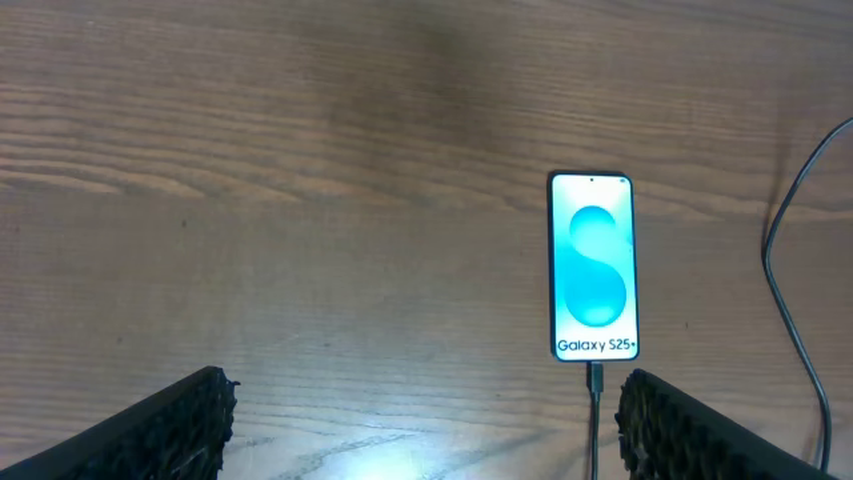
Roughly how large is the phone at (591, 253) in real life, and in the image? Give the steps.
True size: about 15.7 cm
Edge pixels: (588, 172), (596, 360)
Apparent size = sqrt((596 - 588)^2 + (360 - 172)^2) = 188 px
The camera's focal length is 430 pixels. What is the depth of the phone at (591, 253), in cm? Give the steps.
Depth = focal length * true size / apparent size = 430 * 15.7 / 188 = 35.9 cm
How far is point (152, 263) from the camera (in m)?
0.324
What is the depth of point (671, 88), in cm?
40.2
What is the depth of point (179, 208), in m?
0.331
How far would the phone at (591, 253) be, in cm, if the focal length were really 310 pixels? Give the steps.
Depth = focal length * true size / apparent size = 310 * 15.7 / 188 = 25.9 cm
